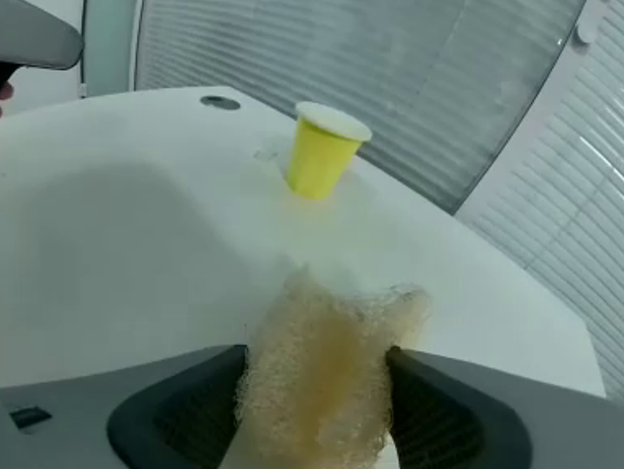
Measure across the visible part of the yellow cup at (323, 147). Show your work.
True size ≈ 9.0 cm
Edges: (305, 196), (337, 111)
Size in the image = √((337 − 305)² + (196 − 111)²) = 91 px
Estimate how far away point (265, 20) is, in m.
0.403
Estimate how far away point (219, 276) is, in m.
0.151
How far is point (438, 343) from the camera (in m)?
0.165
